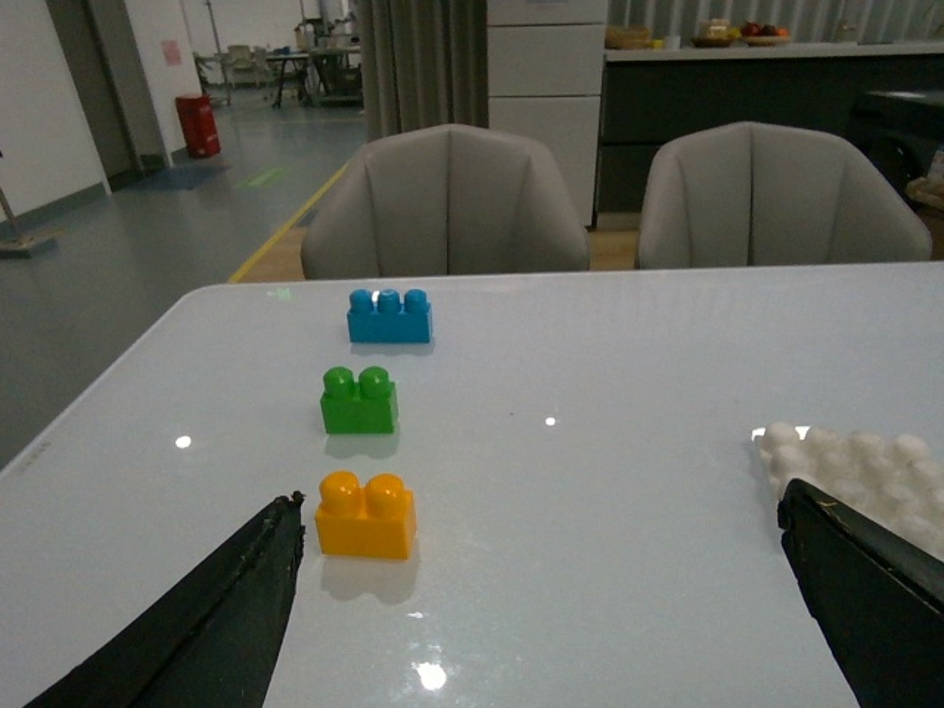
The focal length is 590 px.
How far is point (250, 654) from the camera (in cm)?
8.3
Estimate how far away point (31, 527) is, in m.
0.467
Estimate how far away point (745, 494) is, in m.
0.467
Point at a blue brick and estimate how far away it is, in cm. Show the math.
Location: (391, 320)
Opposite edges: (347, 316), (431, 316)
Apparent size = 431 − 347 = 84 px
Physical size ≈ 10.1 cm
Distance = focal length × physical size ÷ apparent size = 590 × 10.1 ÷ 84 = 70.9 cm
